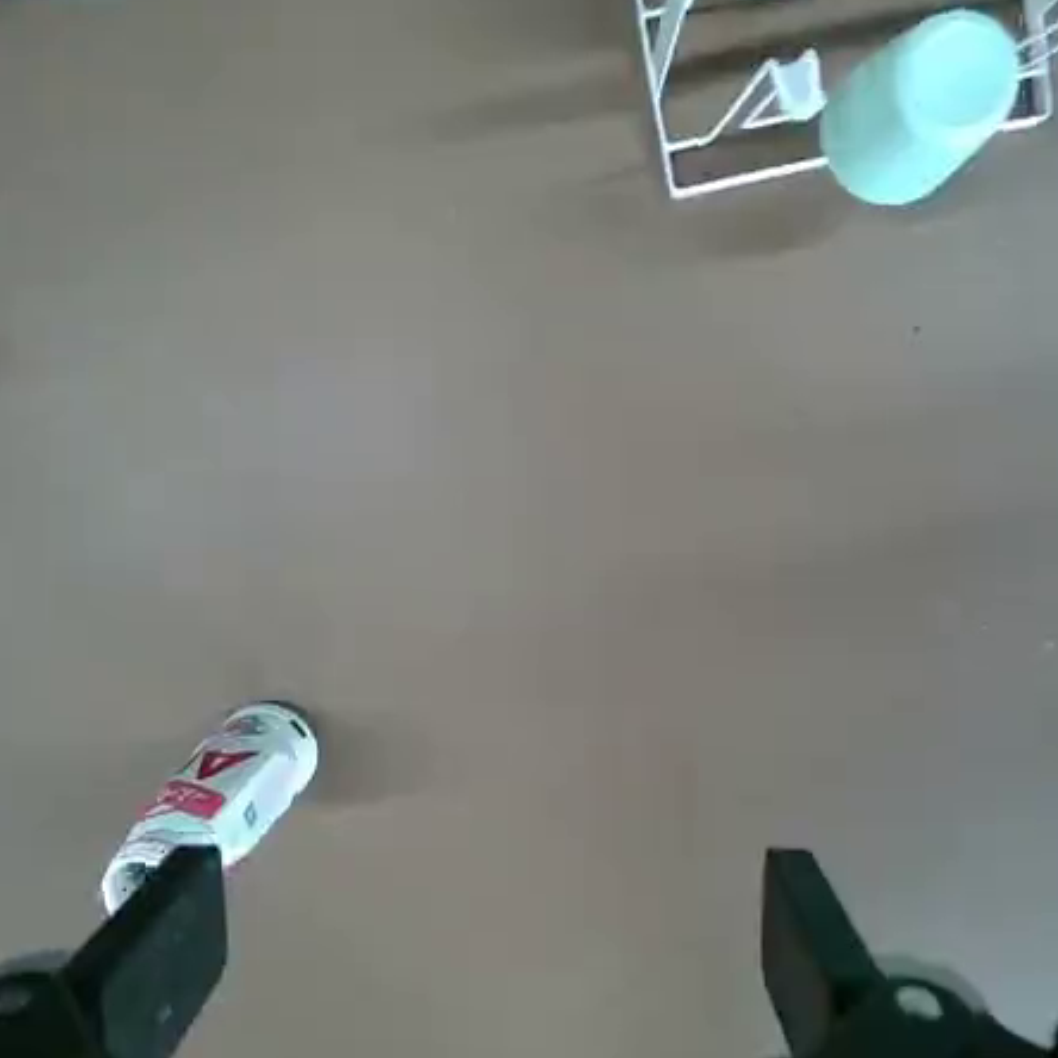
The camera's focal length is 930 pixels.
If the image is read out row by row starting from the top, is the light-blue cup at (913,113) reached before the white bottle at (246,773)?

Yes

Scanning the photo from right to left, which object comes up first: the light-blue cup or the white bottle at (246,773)?

The light-blue cup

If I nudge the white bottle at (246,773) away from the light-blue cup, which way does it travel in the photo, left or right?

Left

